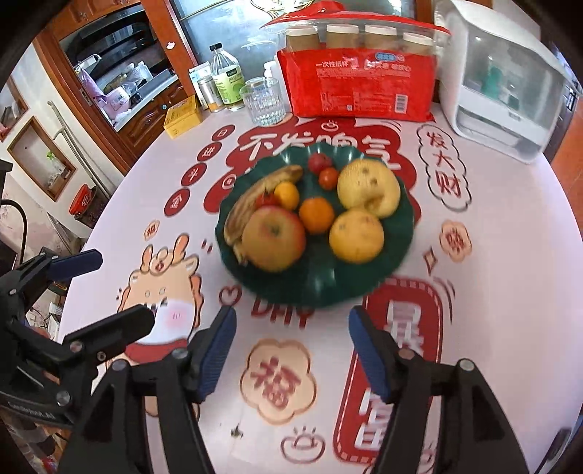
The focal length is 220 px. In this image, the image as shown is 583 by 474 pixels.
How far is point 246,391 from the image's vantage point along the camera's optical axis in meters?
0.197

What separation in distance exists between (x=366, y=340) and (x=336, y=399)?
13.6 centimetres

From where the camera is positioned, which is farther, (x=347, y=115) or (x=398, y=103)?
(x=347, y=115)

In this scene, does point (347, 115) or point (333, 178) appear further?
point (347, 115)

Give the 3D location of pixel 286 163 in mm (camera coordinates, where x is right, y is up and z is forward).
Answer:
(-9, 127, 307)

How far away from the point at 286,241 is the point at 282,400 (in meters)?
0.161

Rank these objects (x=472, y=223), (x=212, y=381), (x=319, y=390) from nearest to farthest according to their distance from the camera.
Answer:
1. (x=212, y=381)
2. (x=319, y=390)
3. (x=472, y=223)

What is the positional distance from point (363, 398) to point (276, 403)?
3.42 inches

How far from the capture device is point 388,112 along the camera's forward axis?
33.5 cm

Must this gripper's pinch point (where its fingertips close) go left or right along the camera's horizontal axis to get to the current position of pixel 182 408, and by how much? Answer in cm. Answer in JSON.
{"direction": "left", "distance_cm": 3.6}

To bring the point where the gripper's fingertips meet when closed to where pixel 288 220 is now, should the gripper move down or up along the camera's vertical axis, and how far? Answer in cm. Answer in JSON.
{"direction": "up", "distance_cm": 6.6}

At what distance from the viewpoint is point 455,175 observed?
26.6 centimetres

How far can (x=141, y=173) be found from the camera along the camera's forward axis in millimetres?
450

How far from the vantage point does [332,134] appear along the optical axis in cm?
35.3

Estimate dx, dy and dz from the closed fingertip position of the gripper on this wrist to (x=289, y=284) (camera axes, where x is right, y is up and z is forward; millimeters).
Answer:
(-4, 1, 101)

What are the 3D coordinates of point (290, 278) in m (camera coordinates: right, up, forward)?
(-0.002, -0.030, 0.237)

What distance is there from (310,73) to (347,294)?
358mm

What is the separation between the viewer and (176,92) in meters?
1.177

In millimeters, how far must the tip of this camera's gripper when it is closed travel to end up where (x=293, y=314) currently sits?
103

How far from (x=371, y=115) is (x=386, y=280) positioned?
322 millimetres

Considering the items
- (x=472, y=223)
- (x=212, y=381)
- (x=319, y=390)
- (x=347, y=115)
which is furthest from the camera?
(x=347, y=115)

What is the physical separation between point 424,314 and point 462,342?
0.060 metres

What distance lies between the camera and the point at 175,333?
241 mm

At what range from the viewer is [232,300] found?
0.813 feet

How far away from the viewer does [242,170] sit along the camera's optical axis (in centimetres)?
35.0

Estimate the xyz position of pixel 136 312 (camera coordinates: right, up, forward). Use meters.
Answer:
(-0.078, -0.031, 0.088)

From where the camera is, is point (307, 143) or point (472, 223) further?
point (307, 143)
